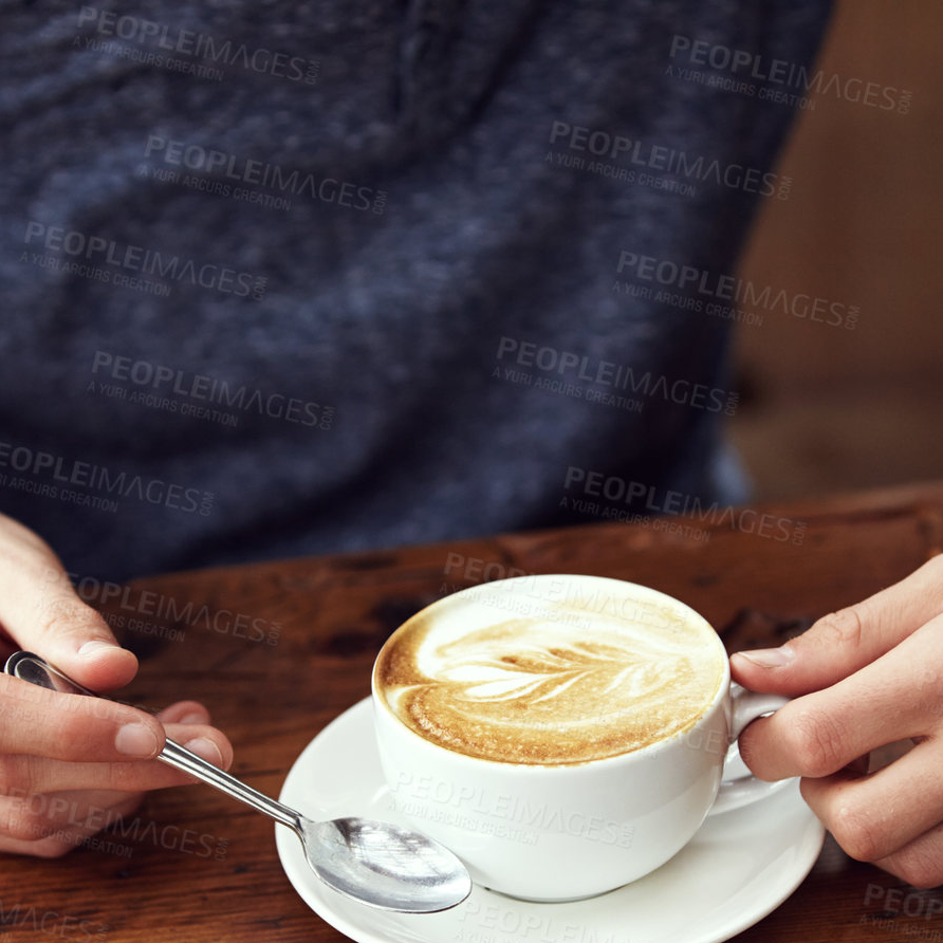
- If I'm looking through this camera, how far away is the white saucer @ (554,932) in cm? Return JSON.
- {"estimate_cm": 44.5}
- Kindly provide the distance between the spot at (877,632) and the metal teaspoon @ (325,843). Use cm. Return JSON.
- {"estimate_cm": 16.7}
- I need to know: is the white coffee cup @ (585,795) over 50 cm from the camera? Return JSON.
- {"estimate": false}
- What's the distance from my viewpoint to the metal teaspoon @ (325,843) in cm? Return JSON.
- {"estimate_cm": 46.5}
